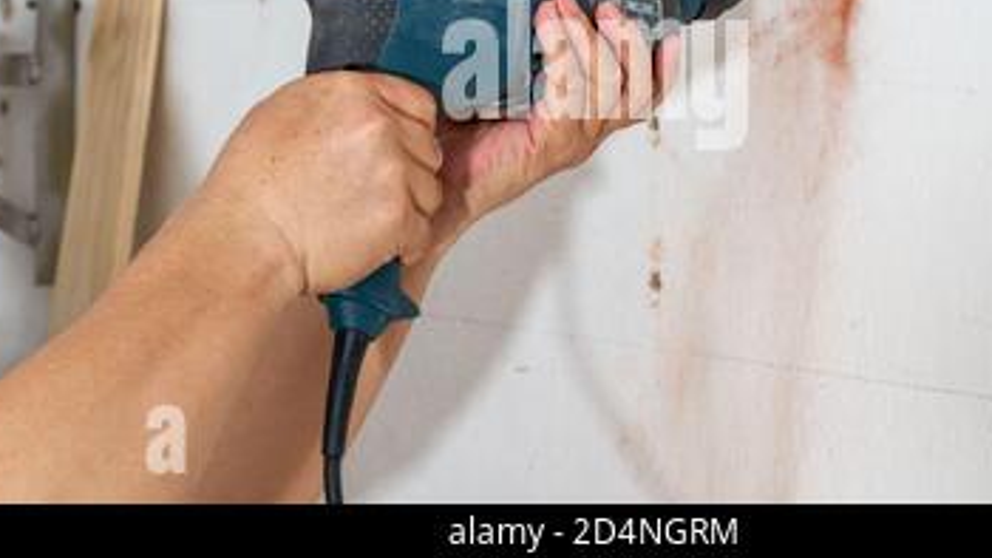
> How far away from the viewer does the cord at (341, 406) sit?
3.3 feet.
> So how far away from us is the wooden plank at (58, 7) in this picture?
5.5 feet.
